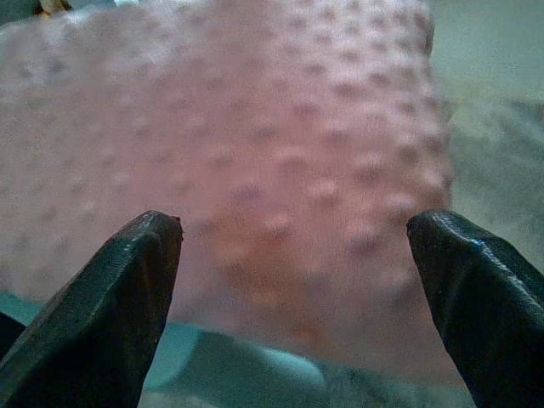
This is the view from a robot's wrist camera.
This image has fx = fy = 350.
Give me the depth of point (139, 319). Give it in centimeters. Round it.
Around 7 centimeters

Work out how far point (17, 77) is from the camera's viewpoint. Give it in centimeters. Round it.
Around 21 centimeters

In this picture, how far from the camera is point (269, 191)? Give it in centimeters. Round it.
Around 13 centimeters

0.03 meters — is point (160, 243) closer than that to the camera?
No

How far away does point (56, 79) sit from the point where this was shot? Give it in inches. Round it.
Around 8 inches

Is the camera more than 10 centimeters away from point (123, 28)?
Yes

